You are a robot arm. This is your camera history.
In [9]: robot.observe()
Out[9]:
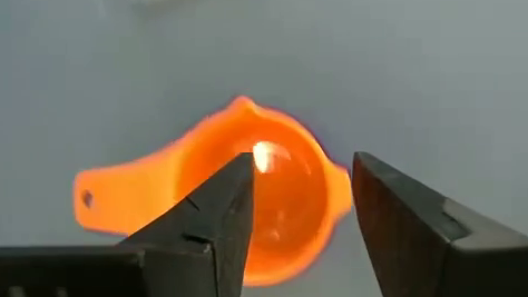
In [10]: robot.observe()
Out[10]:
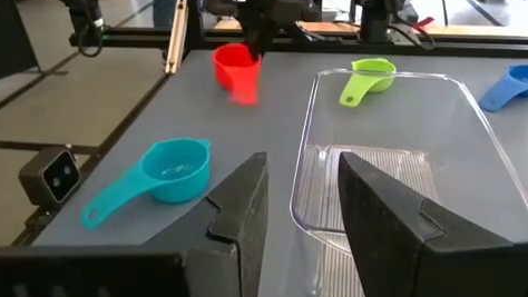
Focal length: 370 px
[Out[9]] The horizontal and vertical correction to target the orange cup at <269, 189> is 1.5 cm left and 4.4 cm down.
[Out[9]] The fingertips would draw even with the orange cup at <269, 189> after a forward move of 6.1 cm.
